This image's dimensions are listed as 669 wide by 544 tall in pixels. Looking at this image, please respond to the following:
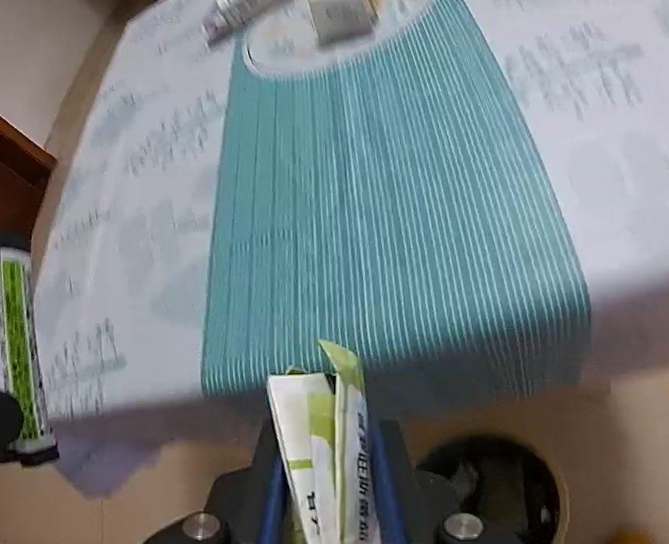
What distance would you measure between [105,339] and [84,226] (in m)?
0.151

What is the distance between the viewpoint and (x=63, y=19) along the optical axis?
2.384 metres

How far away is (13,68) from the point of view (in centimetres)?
201.5

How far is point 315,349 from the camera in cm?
26.5

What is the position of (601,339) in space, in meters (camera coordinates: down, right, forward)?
(0.035, 0.146, 0.235)

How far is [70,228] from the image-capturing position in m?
0.451

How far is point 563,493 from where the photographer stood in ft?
1.616

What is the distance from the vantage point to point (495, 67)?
0.304 metres

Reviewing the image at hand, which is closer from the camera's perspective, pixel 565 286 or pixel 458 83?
pixel 565 286

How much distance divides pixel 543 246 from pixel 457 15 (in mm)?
224

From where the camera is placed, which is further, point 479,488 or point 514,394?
point 479,488

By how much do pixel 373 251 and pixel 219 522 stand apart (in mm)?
212

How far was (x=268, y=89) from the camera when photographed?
39.9cm

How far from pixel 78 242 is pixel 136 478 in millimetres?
880

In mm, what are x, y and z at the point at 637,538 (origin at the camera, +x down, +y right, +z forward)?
(425, 504, 594)

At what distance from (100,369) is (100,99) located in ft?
1.362

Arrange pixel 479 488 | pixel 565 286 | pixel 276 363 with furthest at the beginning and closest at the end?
pixel 479 488 > pixel 276 363 > pixel 565 286

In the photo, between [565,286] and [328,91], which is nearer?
[565,286]

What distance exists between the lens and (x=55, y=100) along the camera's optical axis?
7.507ft

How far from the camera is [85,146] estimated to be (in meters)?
0.526

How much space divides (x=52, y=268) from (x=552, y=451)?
0.786 meters

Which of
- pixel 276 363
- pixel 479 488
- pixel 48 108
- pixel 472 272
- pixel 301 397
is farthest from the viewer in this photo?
pixel 48 108

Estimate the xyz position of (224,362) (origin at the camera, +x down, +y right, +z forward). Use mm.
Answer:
(54, -67, 288)
